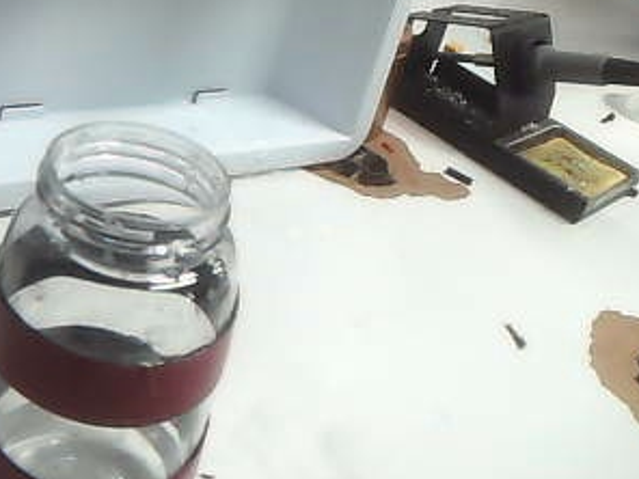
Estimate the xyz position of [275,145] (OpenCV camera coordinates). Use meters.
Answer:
(-0.023, -0.050, 0.523)

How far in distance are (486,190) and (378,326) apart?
170 mm

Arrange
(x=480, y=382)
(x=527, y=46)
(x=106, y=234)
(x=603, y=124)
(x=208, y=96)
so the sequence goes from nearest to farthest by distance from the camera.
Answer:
(x=106, y=234) < (x=480, y=382) < (x=208, y=96) < (x=527, y=46) < (x=603, y=124)

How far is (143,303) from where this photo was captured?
25.8 cm

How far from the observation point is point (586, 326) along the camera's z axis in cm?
50.9

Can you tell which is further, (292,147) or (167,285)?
(292,147)

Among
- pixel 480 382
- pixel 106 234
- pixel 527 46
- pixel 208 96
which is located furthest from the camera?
pixel 527 46

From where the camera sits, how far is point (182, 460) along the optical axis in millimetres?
293

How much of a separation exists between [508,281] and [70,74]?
247 millimetres

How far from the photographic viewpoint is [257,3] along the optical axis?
20.02 inches

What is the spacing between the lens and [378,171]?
0.59 meters

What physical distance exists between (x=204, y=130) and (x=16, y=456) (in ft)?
0.85

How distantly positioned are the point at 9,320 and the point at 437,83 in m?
0.49

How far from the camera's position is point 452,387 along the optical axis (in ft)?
1.45

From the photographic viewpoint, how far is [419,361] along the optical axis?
44.9 centimetres

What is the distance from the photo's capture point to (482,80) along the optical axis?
0.68 metres

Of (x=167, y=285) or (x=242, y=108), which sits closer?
(x=167, y=285)

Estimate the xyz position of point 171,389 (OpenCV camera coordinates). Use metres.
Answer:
(-0.041, 0.041, 0.267)

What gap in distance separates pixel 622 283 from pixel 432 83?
214 mm

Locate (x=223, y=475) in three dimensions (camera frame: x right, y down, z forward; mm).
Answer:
(-36, 89, 364)

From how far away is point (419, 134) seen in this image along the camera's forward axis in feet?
2.08

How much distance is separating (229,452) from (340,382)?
0.07 metres

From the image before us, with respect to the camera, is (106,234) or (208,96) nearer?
(106,234)
